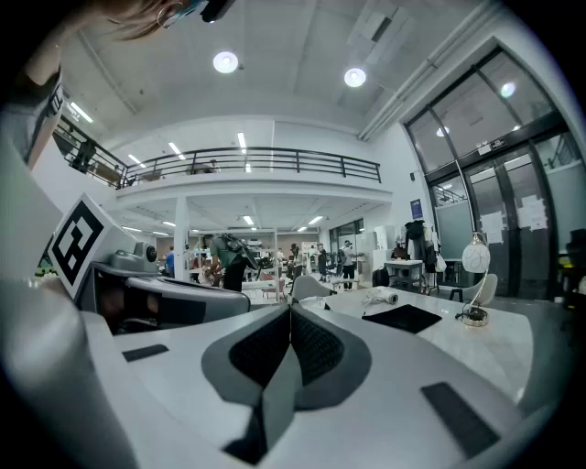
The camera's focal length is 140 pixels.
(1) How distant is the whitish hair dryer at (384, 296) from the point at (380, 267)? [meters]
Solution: 2.102
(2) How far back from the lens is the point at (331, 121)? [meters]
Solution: 3.379
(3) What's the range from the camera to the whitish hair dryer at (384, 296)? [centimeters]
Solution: 78.4
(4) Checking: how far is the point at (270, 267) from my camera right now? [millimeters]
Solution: 3002
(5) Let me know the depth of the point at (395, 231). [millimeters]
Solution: 3325
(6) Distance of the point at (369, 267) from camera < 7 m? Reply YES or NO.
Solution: YES
